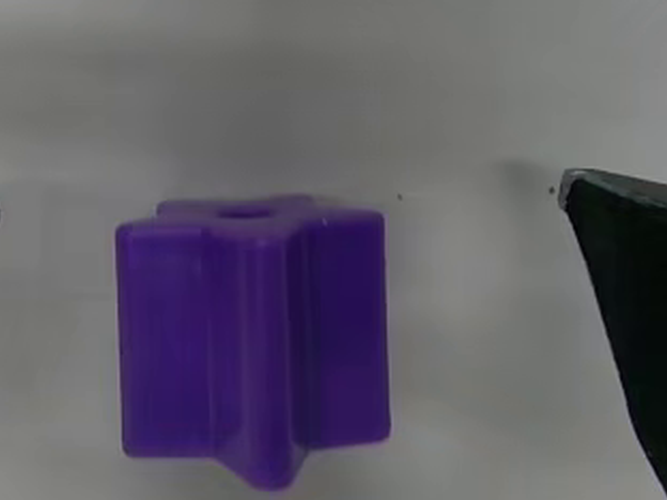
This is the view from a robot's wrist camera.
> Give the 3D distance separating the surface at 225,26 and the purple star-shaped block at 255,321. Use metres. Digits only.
0.042
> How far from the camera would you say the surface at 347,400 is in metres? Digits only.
0.101
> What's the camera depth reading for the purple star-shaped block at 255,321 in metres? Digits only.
0.093
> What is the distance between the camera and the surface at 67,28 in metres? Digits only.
0.106
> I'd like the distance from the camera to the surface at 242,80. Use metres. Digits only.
0.113
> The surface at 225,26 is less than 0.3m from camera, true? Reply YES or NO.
YES
